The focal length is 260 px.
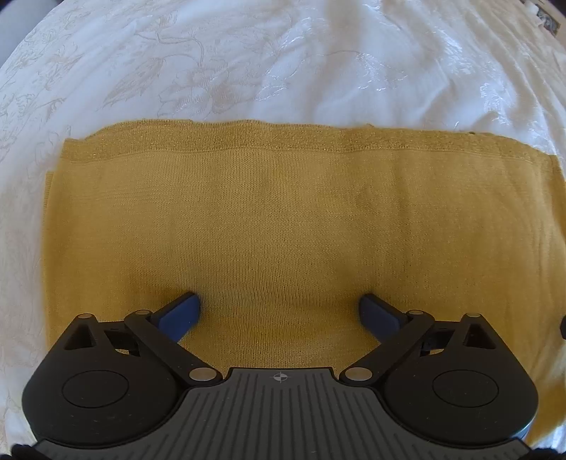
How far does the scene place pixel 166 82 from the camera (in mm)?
164

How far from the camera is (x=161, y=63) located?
0.172 meters

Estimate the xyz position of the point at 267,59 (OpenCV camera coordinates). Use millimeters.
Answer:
(-11, -135, 169)

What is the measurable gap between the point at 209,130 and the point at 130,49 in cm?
17.1

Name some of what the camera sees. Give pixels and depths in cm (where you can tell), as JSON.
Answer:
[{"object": "white bedspread", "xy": [248, 64], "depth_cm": 16.7}, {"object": "ribbed band", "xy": [248, 142]}]

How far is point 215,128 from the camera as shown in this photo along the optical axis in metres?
0.147

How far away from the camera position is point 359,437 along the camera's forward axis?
0.132ft

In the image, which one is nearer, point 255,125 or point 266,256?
point 266,256

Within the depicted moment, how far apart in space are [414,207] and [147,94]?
19.8 cm

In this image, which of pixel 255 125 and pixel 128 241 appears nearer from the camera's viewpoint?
pixel 128 241

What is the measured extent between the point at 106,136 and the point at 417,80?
0.232 m

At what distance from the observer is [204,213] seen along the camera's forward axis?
0.130 meters

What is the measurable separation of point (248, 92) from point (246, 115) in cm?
2.2

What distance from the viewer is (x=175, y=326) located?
3.84 inches

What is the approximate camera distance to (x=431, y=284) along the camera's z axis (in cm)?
11.7

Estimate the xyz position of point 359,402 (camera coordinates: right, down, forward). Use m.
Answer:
(0.018, 0.038, 0.050)

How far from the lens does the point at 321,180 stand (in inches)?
5.30

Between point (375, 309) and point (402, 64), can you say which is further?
point (402, 64)
